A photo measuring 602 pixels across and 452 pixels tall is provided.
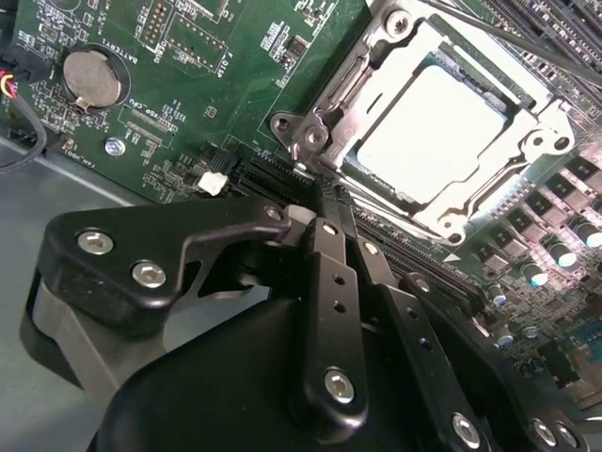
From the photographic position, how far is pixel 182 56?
0.132 m

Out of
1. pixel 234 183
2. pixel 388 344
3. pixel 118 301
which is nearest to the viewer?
pixel 118 301

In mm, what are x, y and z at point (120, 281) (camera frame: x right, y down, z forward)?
(-32, 10, 66)

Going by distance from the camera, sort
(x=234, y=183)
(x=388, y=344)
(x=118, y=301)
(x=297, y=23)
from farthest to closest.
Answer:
(x=234, y=183) → (x=297, y=23) → (x=388, y=344) → (x=118, y=301)

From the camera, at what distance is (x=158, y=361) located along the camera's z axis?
0.200 feet

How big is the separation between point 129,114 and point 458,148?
0.417ft

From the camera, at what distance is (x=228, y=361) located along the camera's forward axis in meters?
0.066

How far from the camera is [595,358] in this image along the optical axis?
19.7 centimetres

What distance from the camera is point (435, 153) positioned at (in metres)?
0.141

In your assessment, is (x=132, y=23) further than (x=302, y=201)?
No

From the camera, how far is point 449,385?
0.243ft

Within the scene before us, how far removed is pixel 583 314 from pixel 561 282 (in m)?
0.031

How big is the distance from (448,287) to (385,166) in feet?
0.256

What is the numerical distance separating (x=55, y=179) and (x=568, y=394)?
0.266 m

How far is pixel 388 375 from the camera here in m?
0.079

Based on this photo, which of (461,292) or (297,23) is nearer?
(297,23)

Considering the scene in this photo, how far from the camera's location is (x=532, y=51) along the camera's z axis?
126 mm

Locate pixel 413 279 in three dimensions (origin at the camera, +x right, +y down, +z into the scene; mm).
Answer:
(36, 17, 118)

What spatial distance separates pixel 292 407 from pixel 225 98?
0.372 feet

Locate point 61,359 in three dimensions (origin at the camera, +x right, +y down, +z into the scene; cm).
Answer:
(-4.8, 2.7, 7.5)

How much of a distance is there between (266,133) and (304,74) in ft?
0.087

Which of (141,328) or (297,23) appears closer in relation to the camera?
(141,328)

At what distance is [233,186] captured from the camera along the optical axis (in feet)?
0.504
